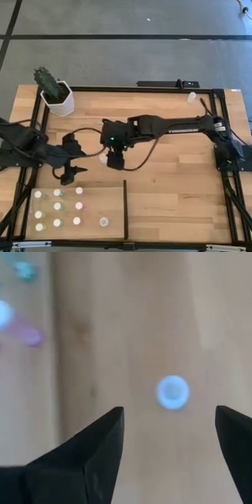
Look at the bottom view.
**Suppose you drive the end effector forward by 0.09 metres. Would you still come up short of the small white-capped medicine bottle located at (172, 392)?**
yes

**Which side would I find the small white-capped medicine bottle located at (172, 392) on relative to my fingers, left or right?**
right

